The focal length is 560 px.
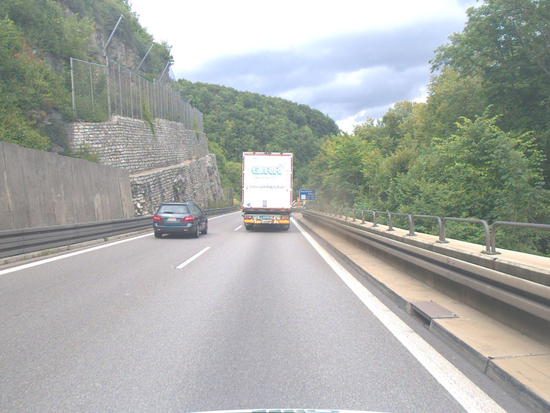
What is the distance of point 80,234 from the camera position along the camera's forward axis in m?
18.9

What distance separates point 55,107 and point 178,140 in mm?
26381

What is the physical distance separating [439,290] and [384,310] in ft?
3.96

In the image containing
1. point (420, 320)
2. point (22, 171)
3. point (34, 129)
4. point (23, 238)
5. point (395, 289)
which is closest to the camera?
point (420, 320)

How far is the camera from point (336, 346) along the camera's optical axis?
6.00m

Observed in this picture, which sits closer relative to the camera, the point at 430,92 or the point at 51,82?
the point at 51,82

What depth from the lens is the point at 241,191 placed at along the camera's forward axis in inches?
1069

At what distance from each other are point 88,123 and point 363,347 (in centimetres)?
2573

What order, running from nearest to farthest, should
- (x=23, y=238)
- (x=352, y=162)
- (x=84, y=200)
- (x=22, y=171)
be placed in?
(x=23, y=238) < (x=22, y=171) < (x=84, y=200) < (x=352, y=162)

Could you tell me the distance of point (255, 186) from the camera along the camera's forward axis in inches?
1080

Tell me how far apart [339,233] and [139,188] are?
43.8 ft

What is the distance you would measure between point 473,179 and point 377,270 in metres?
17.5

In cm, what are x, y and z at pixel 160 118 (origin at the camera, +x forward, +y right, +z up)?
(4621, -961, 700)

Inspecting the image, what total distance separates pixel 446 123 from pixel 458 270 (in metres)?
48.3

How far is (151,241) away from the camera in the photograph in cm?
2102

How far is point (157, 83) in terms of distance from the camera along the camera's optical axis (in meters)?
45.7

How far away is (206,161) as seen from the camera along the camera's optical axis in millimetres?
73393

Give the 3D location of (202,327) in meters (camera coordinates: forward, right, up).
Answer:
(6.83, -0.89, -1.41)

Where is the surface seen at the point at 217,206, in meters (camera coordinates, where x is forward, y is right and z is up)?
(66.08, -6.85, 0.00)

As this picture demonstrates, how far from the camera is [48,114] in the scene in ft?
84.9

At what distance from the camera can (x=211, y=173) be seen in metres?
72.2

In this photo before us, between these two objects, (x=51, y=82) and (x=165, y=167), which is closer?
(x=51, y=82)
